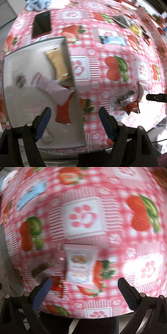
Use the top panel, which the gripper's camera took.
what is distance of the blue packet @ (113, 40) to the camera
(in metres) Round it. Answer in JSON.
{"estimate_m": 0.22}

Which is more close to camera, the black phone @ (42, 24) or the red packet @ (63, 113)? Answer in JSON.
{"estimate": "red packet"}

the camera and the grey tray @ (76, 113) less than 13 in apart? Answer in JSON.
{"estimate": true}

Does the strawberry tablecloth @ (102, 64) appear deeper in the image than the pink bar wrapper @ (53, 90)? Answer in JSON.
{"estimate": true}

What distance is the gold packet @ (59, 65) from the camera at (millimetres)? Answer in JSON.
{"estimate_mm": 180}

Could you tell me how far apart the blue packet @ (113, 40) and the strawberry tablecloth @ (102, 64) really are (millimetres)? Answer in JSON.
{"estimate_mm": 96}

